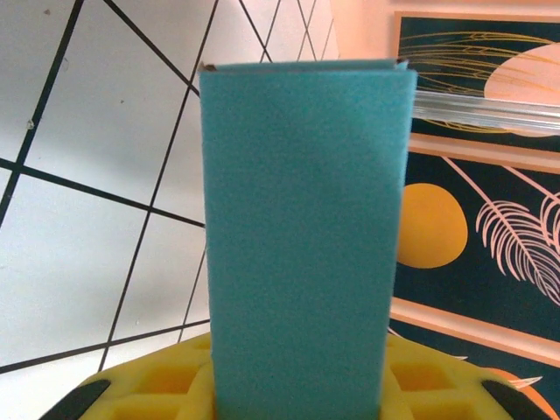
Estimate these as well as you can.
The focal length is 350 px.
Query: Compared with the point at x=514, y=254, is the box @ x=302, y=245 closer to the camera?
Result: Yes.
Query: The point at x=230, y=225 — depth? A rough figure will do.
Result: About 5 centimeters.
Query: What distance separates the point at x=452, y=271 from the camera? A rough figure will do.
Result: About 69 centimeters.
Query: Range to the point at x=483, y=138? A rough figure will do.
Result: About 72 centimeters.
Query: How far does the camera sit from the point at x=525, y=44? A rough figure will do.
Result: About 53 centimeters.
Query: how far away is the point at x=217, y=53 from the camera in this shot
A rough figure will do.
Result: About 29 centimeters.
